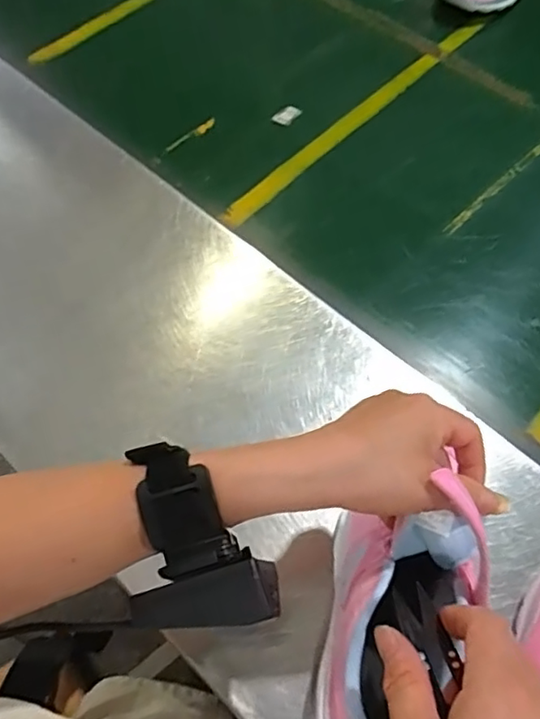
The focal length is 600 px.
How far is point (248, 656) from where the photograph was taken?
0.401 m

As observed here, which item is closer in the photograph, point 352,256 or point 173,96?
point 352,256

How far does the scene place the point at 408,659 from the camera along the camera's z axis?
26.2 cm

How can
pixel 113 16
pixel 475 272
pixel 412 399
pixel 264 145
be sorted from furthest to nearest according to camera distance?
pixel 113 16 → pixel 264 145 → pixel 475 272 → pixel 412 399

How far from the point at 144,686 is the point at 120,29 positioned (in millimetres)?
720

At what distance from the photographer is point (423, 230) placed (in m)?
0.569

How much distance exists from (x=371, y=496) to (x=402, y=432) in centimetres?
3.8

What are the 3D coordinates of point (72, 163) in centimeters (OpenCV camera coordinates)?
(-19.6, -19.6, 60.0)

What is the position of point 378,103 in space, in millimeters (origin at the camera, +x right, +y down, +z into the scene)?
(121, -284, 645)

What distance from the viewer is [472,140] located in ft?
2.011

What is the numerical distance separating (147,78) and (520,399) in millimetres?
600

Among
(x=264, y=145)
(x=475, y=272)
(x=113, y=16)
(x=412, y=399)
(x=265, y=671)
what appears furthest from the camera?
(x=113, y=16)

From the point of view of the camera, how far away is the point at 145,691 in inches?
16.86

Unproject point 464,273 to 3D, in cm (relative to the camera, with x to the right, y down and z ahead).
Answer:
(18.2, -8.1, 54.5)

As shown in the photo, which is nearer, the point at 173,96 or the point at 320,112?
the point at 320,112

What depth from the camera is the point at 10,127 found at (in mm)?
629

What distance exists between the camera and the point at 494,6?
0.677m

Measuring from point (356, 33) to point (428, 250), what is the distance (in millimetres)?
314

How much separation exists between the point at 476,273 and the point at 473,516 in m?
0.305

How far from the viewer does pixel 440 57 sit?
2.198 feet

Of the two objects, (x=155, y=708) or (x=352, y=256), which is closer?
(x=155, y=708)

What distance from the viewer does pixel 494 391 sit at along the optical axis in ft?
1.613

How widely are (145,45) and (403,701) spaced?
2.534ft
